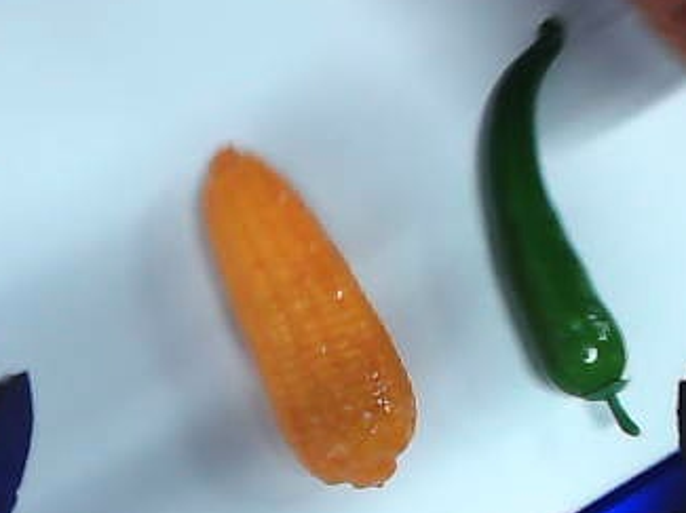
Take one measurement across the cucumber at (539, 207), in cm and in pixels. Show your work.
Actual size ≈ 13.7 cm
Opposite edges: (512, 64), (576, 397)
Size in pixels = √((576 − 512)² + (397 − 64)²) = 339 px
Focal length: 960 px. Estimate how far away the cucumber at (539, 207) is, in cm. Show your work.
Distance from the camera = focal length × actual size ÷ size in pixels = 960 × 13.7 ÷ 339 = 38.8 cm
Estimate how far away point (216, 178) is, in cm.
34.7
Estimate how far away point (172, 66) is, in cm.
39.6
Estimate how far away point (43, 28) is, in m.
0.402
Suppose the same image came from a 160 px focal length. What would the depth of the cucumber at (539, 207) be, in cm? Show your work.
Distance from the camera = focal length × actual size ÷ size in pixels = 160 × 13.7 ÷ 339 = 6.5 cm
